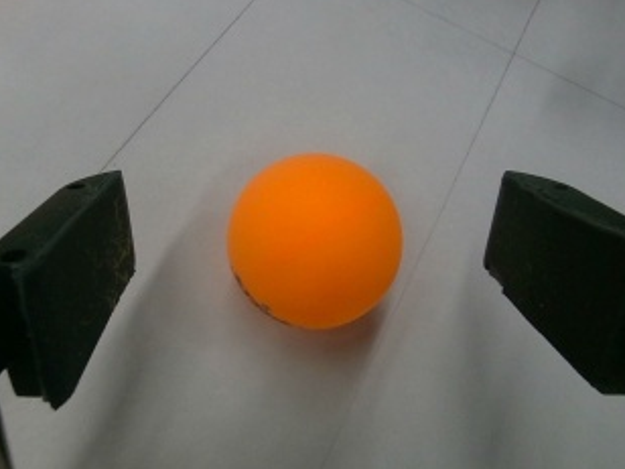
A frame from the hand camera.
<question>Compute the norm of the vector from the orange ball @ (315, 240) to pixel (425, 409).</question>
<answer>Just about 5.7 cm.</answer>
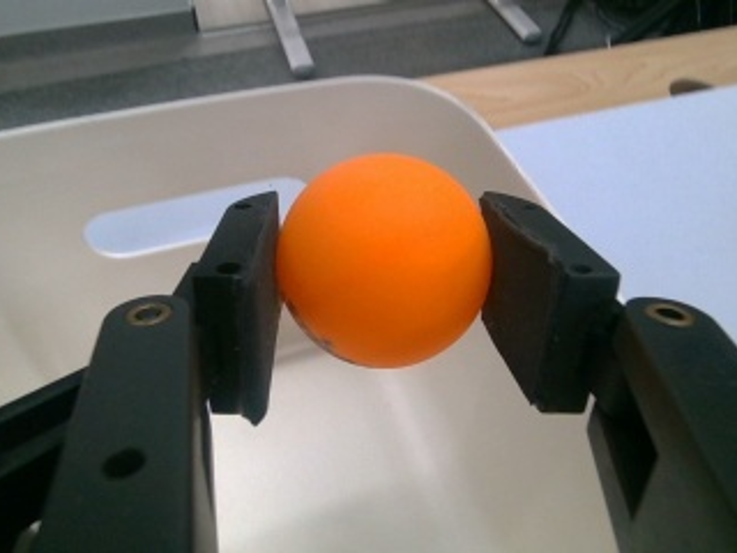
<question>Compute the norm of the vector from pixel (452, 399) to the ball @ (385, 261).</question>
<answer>Just about 14.8 cm.</answer>
